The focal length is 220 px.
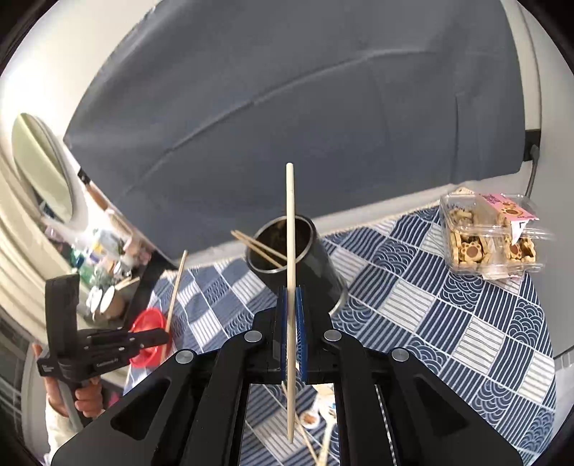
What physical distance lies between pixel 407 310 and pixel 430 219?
200 mm

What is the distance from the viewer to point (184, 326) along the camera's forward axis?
485mm

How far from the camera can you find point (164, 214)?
56.3 cm

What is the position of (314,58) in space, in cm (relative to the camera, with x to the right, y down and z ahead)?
(4.5, -28.5, 26.2)

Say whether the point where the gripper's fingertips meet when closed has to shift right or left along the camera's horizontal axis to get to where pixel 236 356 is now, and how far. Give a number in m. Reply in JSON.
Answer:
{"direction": "left", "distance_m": 0.018}

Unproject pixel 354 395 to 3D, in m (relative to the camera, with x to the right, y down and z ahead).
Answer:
(0.020, 0.045, 0.049)

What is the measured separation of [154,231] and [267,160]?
0.467 m

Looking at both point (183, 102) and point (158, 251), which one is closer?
point (183, 102)

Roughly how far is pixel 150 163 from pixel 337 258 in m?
0.481

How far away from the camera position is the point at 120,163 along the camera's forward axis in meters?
0.438

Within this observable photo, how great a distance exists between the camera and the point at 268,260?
323 millimetres

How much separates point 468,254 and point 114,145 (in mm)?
787

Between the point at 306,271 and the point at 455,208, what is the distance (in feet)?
1.016

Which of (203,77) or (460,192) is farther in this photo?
(460,192)

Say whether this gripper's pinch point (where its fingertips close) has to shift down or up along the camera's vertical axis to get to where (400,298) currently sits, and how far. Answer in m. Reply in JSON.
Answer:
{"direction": "down", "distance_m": 0.062}

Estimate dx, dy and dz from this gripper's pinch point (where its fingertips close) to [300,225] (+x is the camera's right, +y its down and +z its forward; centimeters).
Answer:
(2.0, -5.5, 18.8)

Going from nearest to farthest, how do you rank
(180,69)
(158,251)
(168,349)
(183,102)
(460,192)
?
(180,69) < (183,102) < (460,192) < (168,349) < (158,251)

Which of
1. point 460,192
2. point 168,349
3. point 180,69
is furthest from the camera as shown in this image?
point 168,349

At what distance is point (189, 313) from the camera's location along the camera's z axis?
510 millimetres

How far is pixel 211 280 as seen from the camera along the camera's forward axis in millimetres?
560

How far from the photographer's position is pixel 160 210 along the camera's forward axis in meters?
0.556

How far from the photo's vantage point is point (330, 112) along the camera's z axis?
33.0 centimetres

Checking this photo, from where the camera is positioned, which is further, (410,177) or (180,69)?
(410,177)

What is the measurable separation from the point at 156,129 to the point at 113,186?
279 millimetres

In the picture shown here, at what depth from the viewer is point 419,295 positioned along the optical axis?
305 millimetres

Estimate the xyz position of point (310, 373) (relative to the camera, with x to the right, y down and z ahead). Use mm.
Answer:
(8, 46, 65)

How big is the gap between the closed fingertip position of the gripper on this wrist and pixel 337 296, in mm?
244
